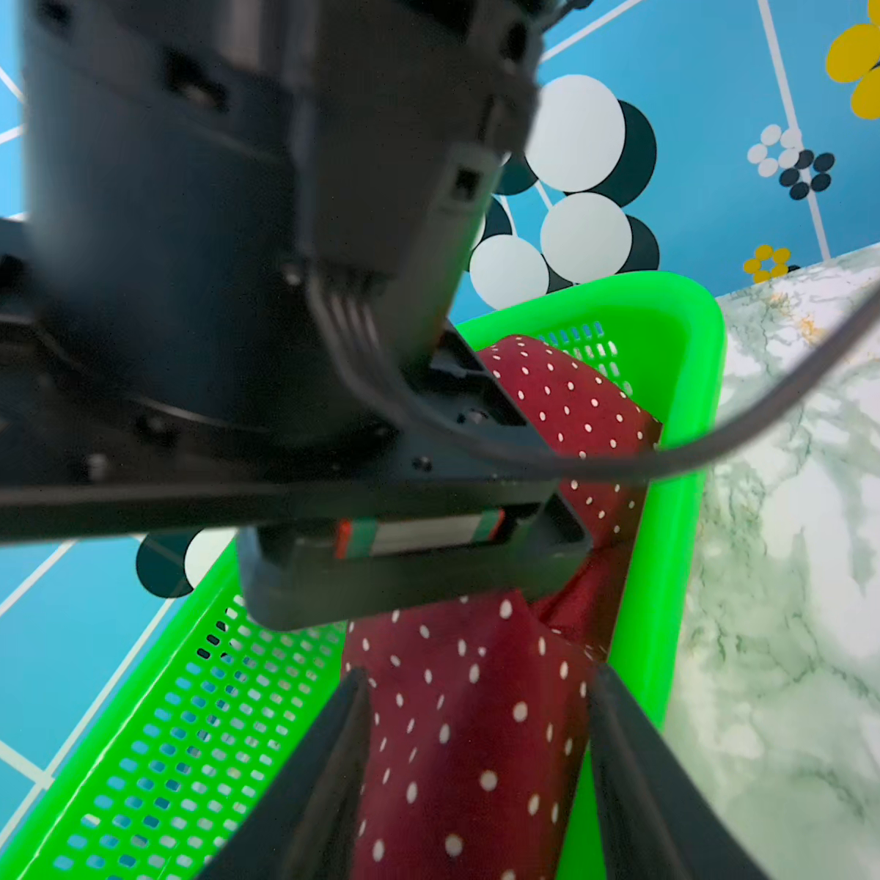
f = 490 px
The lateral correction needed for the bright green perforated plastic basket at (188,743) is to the left.
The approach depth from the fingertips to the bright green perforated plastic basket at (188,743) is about 3.9 in.
